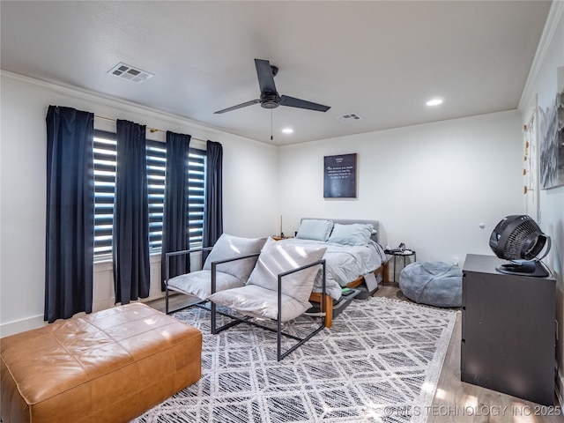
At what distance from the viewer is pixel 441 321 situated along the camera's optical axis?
324cm

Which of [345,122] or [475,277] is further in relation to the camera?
[345,122]

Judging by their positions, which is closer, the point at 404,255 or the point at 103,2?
the point at 103,2

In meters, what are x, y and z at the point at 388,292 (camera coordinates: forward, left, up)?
(4.31, -1.56, -1.19)

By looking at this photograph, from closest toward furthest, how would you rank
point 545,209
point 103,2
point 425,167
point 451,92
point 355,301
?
point 103,2, point 545,209, point 451,92, point 355,301, point 425,167

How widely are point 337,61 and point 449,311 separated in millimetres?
3109

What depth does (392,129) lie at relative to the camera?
4.82 metres

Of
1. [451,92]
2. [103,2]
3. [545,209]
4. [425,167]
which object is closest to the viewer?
[103,2]

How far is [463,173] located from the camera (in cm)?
427

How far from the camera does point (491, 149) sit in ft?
13.3

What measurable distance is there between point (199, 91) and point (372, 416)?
3.32 meters

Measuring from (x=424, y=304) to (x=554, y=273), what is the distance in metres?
1.77

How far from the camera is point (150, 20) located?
2.03 m

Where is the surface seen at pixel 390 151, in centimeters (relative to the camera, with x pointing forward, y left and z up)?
(488, -181, 100)

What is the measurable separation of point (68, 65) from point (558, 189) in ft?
13.4

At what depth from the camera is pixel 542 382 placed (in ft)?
6.15

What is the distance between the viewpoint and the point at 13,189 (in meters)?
2.87

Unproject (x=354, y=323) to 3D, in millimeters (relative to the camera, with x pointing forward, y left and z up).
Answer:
(3168, -785, -1214)

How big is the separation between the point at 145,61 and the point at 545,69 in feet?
10.9

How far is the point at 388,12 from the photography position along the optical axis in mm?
1926

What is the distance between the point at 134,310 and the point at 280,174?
4.30 meters

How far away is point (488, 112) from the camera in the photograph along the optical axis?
13.1ft

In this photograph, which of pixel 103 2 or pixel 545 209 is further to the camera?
pixel 545 209
